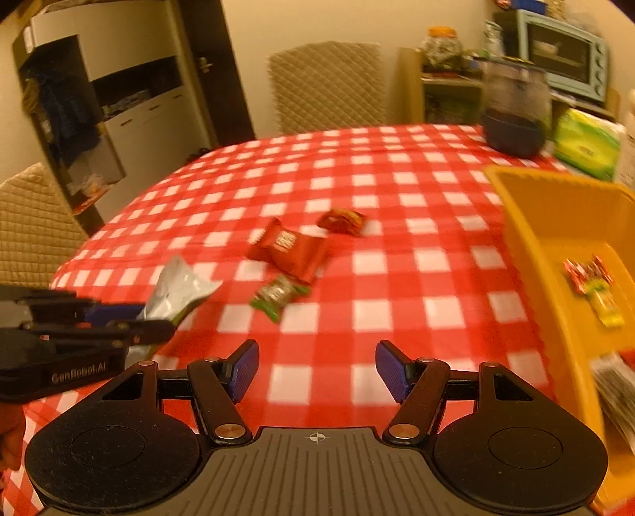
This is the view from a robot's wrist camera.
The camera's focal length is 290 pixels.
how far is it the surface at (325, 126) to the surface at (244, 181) 0.769 m.
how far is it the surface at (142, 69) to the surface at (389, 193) 2.841 m.
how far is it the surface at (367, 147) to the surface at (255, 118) 1.064 m.
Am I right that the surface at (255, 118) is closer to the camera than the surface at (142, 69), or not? Yes.
